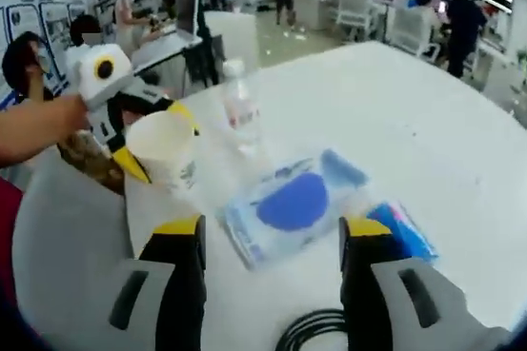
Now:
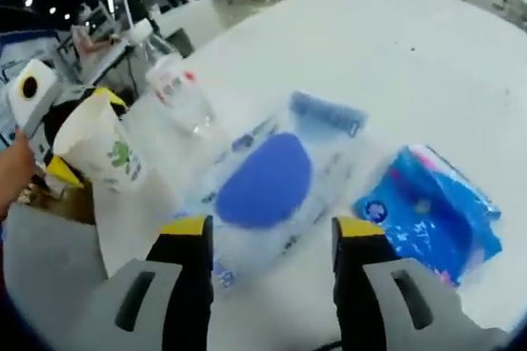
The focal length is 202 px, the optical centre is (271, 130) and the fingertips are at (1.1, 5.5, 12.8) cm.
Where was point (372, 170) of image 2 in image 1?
[362, 211]
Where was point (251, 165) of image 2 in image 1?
[287, 189]
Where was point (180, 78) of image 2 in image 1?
[253, 113]
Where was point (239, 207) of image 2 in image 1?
[274, 214]
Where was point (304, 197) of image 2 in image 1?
[320, 217]
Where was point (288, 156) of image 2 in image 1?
[314, 189]
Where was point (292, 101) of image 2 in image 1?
[324, 153]
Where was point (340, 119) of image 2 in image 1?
[353, 176]
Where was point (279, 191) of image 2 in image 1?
[303, 210]
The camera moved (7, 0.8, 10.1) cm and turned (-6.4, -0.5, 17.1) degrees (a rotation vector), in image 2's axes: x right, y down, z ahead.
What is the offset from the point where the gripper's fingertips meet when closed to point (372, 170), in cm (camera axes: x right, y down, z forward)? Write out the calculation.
In image 1: (362, 211)
Lens distortion: too large to triangulate
Depth ≈ 16.4 cm
Right of the camera ≈ 9.1 cm
Down from the camera ≈ 3.7 cm
Offset = (right, down, depth) − fingertips = (9.1, 3.7, 16.4) − (1.1, 5.5, 12.8) = (8.0, -1.8, 3.6) cm
Would closing now pinch that exact spot? no
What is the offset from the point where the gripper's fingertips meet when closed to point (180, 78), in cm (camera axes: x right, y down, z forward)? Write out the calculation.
In image 1: (253, 113)
Lens distortion: too large to triangulate
Depth ≈ 22.4 cm
Right of the camera ≈ -11.1 cm
Down from the camera ≈ -6.4 cm
Offset = (right, down, depth) − fingertips = (-11.1, -6.4, 22.4) − (1.1, 5.5, 12.8) = (-12.2, -11.9, 9.6) cm
Would closing now pinch that exact spot? no
